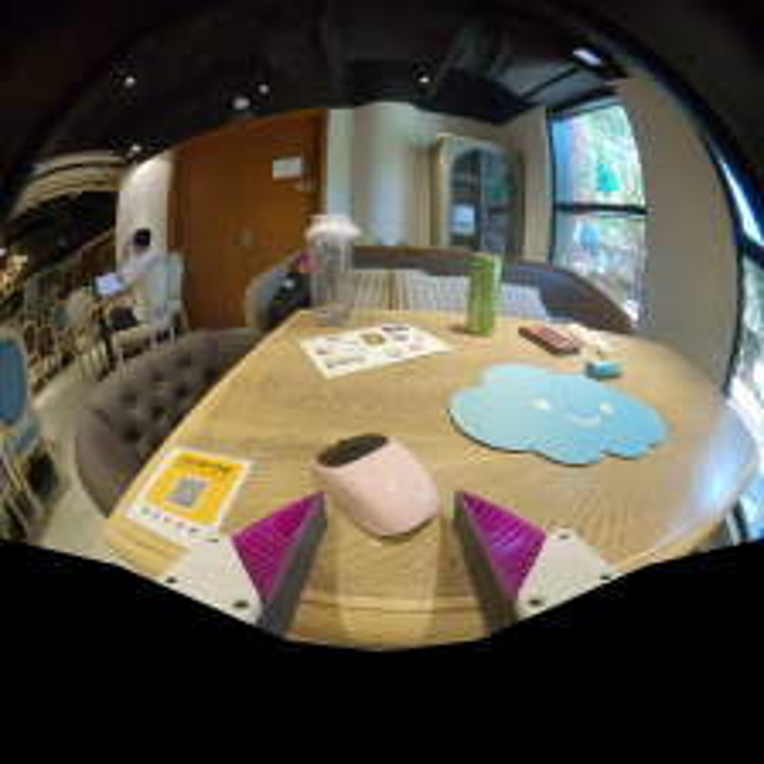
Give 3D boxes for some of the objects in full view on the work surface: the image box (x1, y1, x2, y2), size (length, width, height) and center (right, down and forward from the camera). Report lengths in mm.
- pink computer mouse: [314, 433, 440, 535]; [90, 56, 32]; [-5, 73, 204] mm

